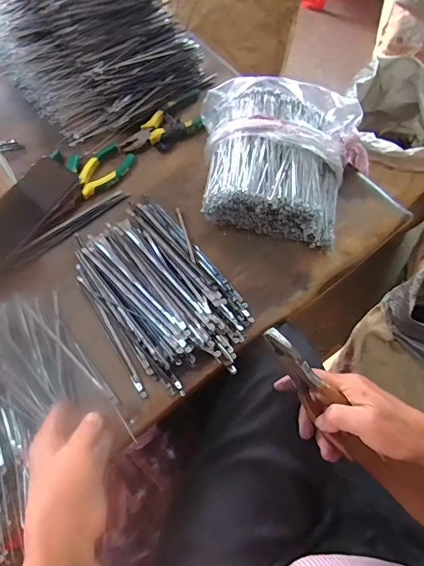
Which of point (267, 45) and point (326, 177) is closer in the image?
point (326, 177)

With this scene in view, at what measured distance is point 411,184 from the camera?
0.93 meters

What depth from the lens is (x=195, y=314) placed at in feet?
1.50

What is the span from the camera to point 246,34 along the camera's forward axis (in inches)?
42.05

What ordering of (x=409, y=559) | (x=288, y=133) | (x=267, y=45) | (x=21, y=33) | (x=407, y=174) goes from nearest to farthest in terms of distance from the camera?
1. (x=409, y=559)
2. (x=288, y=133)
3. (x=21, y=33)
4. (x=407, y=174)
5. (x=267, y=45)

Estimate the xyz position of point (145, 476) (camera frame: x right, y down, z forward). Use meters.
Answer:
(-0.149, 0.429, 0.915)

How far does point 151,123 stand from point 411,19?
151.1 cm

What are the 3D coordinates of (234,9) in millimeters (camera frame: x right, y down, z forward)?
(57, -698, 1014)

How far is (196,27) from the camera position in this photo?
1.09 meters

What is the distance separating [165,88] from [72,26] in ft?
0.51

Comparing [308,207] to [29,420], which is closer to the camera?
[29,420]

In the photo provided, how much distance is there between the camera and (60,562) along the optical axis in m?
0.28

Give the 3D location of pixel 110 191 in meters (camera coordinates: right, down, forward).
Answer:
(-0.147, -0.133, 0.576)

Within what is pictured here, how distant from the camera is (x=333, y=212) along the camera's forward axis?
0.53 metres

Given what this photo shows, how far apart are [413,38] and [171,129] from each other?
157.0 centimetres

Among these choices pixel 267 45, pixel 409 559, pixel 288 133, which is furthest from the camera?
pixel 267 45

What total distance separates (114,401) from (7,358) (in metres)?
0.13

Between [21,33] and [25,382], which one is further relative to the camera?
[21,33]

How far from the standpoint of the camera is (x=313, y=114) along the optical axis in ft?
1.79

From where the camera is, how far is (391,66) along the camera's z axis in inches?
39.82

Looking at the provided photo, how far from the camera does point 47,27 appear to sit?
0.55 metres

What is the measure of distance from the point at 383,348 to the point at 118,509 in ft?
2.09

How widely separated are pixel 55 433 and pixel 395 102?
45.46 inches
